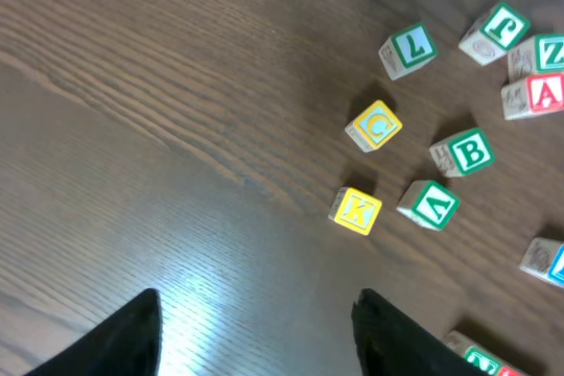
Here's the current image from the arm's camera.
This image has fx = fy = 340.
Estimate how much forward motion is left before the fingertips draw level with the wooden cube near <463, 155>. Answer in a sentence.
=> The along-axis distance from the fingertips to the wooden cube near <463, 155> works out to 183 millimeters.
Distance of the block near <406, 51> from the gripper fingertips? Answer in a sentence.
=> From the end effector fingertips to the block near <406, 51> it is 256 millimeters.
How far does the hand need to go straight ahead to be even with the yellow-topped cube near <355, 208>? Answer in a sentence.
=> Ignoring sideways offset, the yellow-topped cube near <355, 208> is ahead of the fingertips along the approach axis by 167 millimeters.
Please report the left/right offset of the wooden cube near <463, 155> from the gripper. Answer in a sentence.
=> The side offset from the fingertips to the wooden cube near <463, 155> works out to 166 millimeters to the right.
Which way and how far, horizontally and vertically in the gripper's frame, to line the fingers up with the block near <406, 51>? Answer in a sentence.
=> The alignment correction needed for the block near <406, 51> in the gripper's frame is 121 millimeters to the right and 52 millimeters up.
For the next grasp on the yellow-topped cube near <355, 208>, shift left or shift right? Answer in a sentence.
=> In the photo, the yellow-topped cube near <355, 208> is found to the right of the gripper.
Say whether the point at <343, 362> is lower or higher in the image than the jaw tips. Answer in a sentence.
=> In the image, the point at <343, 362> appears lower than the jaw tips.
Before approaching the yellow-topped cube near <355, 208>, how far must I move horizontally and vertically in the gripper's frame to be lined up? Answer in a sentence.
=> In the gripper frame, pointing the fingers straight at the yellow-topped cube near <355, 208> calls for a shift of 81 millimeters to the right and 62 millimeters down.
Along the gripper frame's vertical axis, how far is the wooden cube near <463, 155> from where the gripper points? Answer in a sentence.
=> For the arm to point straight at the wooden cube near <463, 155>, its up/down shift in gripper coordinates is 22 millimeters down.
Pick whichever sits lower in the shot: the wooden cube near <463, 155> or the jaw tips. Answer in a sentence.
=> The jaw tips are lower in the shot.
